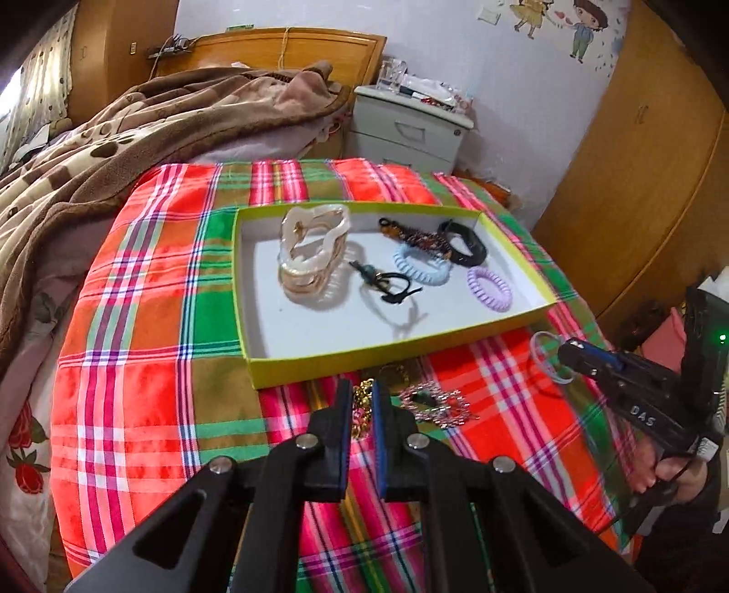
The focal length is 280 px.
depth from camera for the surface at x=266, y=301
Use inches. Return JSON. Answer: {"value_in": 7.8}
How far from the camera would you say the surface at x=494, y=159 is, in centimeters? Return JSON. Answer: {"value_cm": 101.0}
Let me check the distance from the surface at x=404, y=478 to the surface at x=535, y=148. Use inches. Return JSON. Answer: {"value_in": 60.3}
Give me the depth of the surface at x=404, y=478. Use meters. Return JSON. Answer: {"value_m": 0.067}
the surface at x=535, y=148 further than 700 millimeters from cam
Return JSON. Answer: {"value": true}
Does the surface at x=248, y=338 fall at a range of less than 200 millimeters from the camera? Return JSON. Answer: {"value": true}
